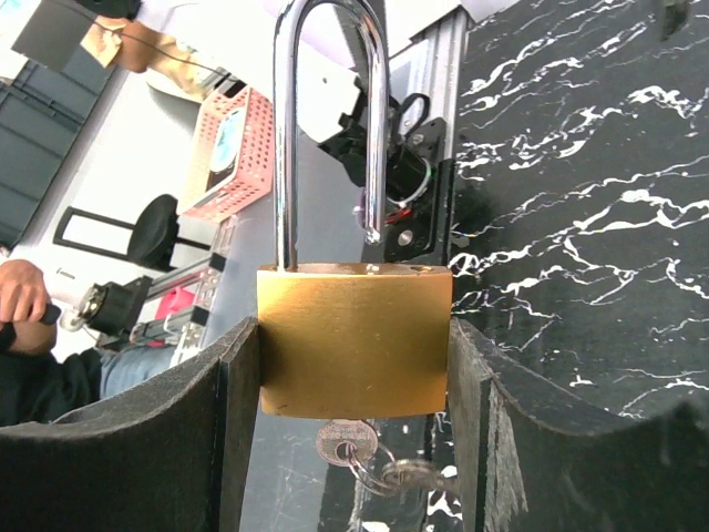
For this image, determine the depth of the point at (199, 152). 1032 millimeters
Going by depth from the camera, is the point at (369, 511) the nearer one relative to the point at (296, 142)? no
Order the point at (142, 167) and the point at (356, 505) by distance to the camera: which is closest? the point at (356, 505)
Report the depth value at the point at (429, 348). 142 millimeters
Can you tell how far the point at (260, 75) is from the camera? 462 millimeters
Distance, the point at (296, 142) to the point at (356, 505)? 399 millimeters
